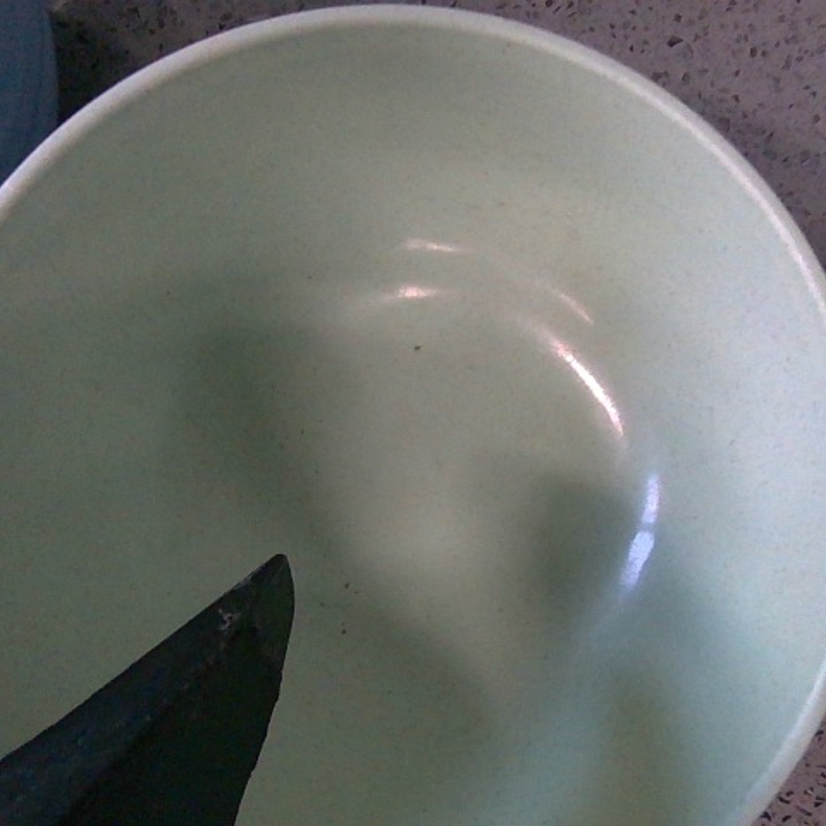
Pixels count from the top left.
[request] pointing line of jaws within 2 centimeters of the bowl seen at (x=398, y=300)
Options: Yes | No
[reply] No
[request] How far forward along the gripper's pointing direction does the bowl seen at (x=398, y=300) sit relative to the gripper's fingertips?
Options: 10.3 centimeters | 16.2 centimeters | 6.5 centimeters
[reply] 6.5 centimeters
